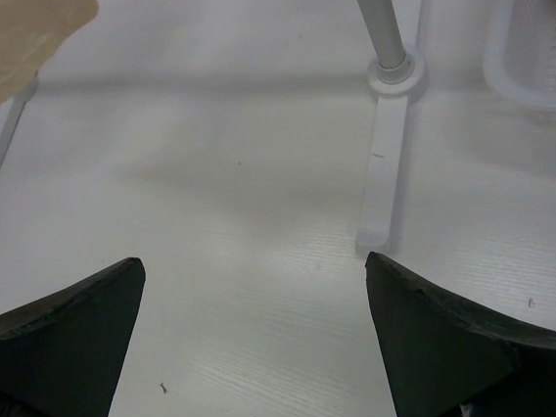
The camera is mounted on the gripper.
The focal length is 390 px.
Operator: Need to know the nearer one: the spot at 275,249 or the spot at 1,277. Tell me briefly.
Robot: Going with the spot at 275,249.
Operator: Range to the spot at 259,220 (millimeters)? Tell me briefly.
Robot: Roughly 427 millimetres from the viewpoint.
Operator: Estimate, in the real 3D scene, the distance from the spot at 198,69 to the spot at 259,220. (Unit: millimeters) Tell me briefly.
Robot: About 234 millimetres apart.
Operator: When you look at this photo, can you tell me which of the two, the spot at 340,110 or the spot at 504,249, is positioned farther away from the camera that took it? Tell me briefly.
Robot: The spot at 340,110 is the farther one.
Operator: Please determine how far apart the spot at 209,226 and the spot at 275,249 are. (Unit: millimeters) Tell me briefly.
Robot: Around 89 millimetres.
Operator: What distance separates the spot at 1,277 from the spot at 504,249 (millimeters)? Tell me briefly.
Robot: Roughly 671 millimetres.
